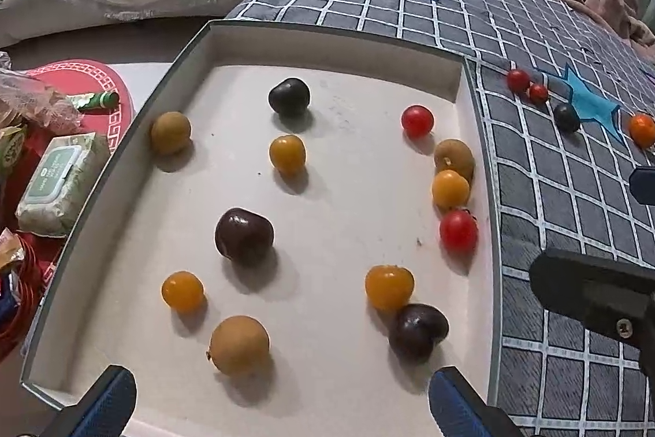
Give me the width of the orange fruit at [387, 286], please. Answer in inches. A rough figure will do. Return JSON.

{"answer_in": 1}

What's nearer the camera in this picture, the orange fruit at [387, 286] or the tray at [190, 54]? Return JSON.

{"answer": "orange fruit"}

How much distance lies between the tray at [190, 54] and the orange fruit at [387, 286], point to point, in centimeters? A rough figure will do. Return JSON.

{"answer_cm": 22}

